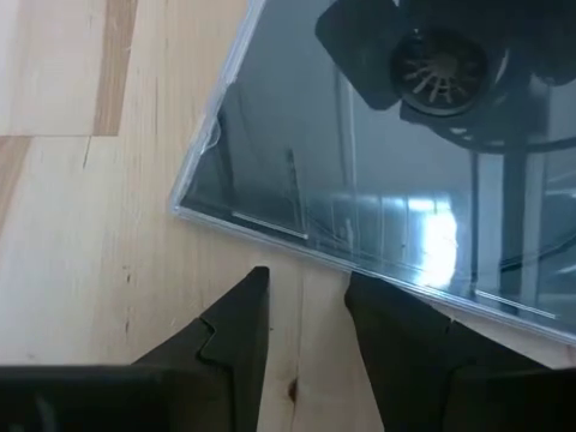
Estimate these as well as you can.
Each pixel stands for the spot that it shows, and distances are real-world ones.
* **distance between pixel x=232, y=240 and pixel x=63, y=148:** 6 cm
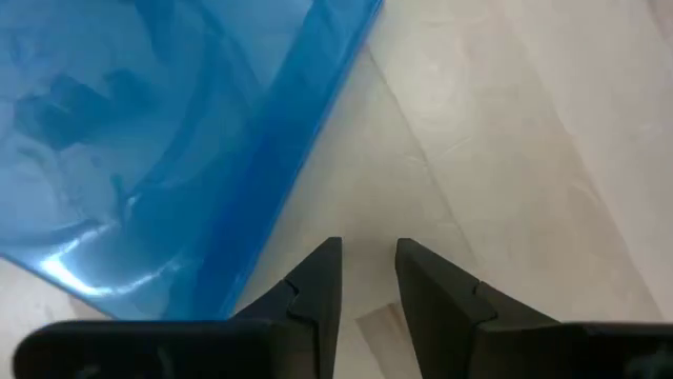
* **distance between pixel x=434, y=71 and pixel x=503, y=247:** 6 cm
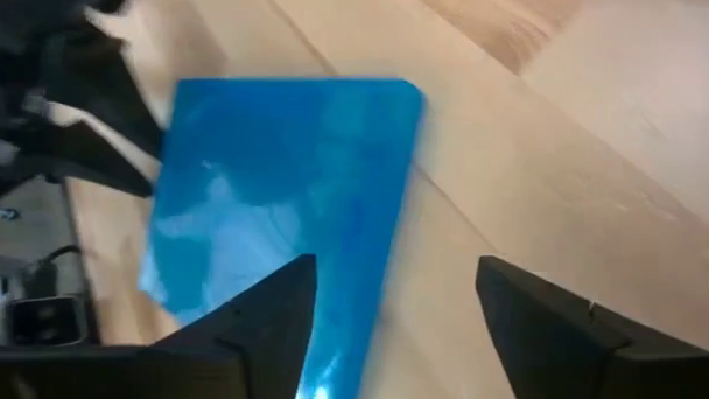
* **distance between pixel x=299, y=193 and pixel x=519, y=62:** 10 cm
